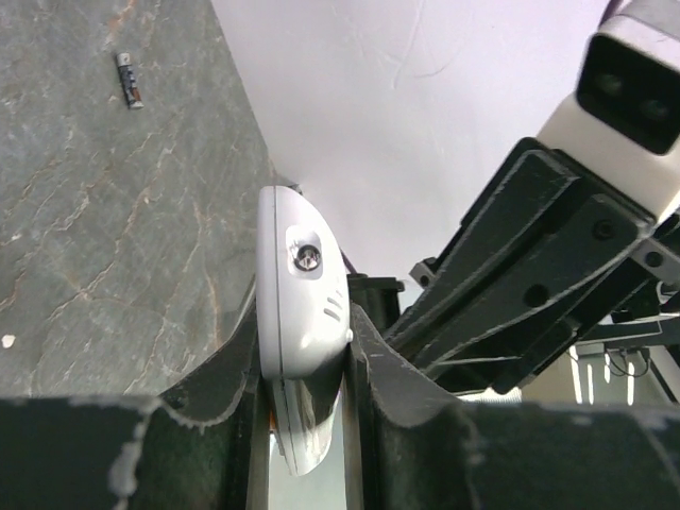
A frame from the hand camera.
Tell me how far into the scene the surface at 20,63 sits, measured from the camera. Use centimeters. 25.7 cm
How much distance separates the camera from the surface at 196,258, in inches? 16.0 in
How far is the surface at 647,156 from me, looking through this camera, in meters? 0.177 m
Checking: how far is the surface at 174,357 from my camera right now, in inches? 13.7 in
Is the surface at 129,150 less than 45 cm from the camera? yes
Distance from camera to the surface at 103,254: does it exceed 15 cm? yes
